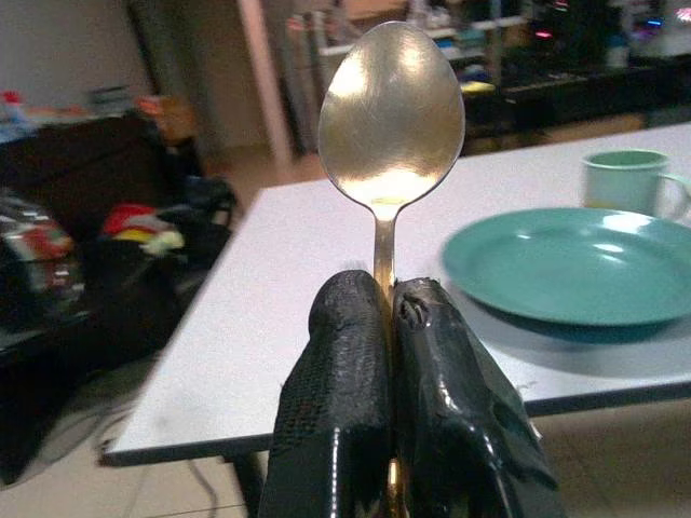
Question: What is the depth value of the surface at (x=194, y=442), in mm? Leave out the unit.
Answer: 296

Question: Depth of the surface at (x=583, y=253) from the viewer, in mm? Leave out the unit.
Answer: 413

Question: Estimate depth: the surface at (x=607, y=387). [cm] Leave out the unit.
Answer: 27.1

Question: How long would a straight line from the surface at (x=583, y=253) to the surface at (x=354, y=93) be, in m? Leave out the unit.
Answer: 0.364

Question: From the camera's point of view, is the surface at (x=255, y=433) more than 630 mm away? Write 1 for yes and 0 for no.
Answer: 0

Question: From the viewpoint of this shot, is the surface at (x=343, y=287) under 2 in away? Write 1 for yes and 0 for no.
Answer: 0

